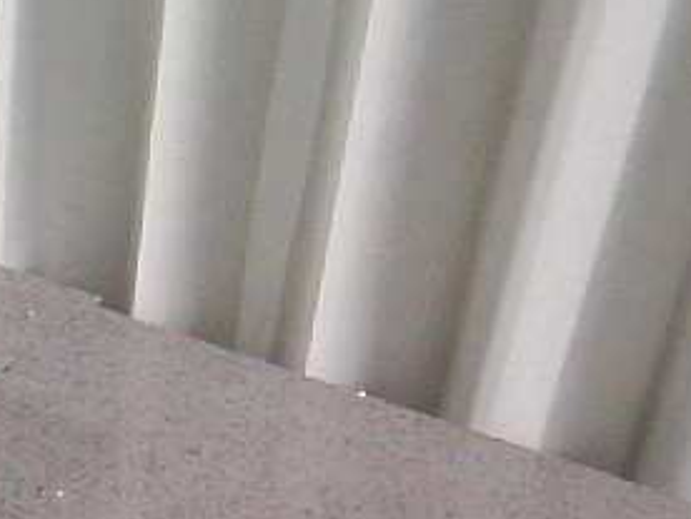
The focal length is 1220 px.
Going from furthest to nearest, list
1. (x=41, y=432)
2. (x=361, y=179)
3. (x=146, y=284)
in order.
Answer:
1. (x=146, y=284)
2. (x=361, y=179)
3. (x=41, y=432)

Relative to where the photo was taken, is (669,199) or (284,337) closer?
(669,199)

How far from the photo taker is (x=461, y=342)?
0.74 metres

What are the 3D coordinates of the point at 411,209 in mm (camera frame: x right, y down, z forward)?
(37, -28, 693)

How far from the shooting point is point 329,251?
2.384 ft

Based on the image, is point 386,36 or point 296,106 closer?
point 386,36

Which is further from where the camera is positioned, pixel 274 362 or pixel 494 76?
pixel 274 362

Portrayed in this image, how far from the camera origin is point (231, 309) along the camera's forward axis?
77.6cm

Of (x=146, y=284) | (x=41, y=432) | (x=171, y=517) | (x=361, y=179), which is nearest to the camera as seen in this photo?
(x=171, y=517)

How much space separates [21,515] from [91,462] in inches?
2.26

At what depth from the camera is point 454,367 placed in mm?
748

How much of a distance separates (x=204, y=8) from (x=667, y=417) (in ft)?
1.15

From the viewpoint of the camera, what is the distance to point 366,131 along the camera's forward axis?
681 millimetres

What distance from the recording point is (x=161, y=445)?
651 millimetres

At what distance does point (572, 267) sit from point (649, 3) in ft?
0.46

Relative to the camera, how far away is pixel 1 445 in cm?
62.6

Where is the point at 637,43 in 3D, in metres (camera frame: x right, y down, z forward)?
(0.140, -0.104, 0.621)

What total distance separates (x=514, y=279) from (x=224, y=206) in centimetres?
17.7

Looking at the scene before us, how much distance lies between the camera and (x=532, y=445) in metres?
0.71

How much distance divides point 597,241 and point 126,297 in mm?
318

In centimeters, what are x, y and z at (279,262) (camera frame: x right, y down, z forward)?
(-4.2, 0.2, 76.7)

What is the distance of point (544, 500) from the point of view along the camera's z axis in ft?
2.18

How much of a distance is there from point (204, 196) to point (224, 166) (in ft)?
0.07
